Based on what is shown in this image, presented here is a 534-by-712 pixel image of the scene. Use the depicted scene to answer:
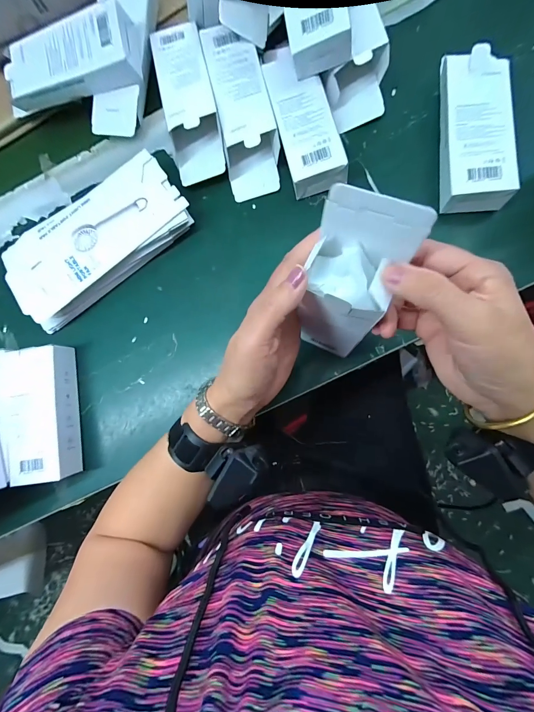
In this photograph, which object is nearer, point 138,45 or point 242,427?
point 242,427

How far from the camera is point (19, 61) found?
0.383m

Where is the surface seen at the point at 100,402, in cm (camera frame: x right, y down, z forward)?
(-21.9, 6.2, 39.5)

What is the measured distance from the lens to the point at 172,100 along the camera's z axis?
14.91 inches

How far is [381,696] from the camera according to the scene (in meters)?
0.139

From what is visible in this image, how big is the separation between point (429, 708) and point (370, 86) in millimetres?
552

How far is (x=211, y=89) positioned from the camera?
0.375 meters

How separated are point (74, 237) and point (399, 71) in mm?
464

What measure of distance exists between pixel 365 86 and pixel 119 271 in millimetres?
385

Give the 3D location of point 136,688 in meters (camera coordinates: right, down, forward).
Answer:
(-0.066, 0.166, 0.150)

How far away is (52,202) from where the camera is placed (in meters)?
0.431

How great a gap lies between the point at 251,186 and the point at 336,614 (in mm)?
438

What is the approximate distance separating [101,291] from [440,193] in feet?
1.444

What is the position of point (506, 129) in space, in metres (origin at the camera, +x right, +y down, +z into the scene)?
(0.259, -0.246, 0.329)

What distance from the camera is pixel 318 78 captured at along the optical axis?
36.1 cm

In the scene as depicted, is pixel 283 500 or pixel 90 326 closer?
pixel 283 500

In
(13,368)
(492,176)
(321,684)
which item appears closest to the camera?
(321,684)

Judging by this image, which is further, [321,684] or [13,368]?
[13,368]

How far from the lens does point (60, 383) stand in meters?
0.369

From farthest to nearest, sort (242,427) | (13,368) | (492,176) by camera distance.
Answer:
1. (13,368)
2. (492,176)
3. (242,427)

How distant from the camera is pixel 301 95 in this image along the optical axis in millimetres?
363

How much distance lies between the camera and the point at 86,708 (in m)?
0.141

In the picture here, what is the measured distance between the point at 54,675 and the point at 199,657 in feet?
0.274
